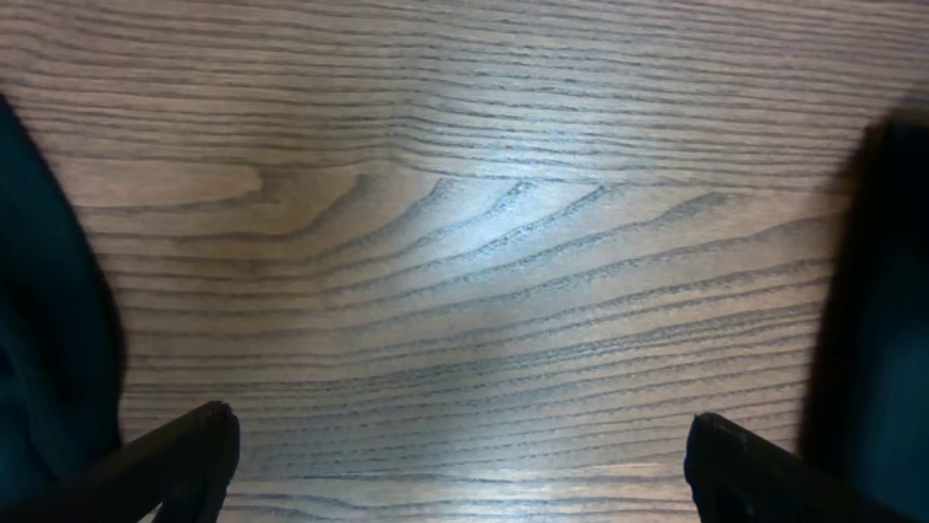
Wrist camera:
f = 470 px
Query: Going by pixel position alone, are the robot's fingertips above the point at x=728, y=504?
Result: Yes.
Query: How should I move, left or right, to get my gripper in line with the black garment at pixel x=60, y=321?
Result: Going by the photo, left.
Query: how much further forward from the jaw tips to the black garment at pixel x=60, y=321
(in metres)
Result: 0.059 m.
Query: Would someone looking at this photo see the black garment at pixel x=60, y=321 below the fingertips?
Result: No.
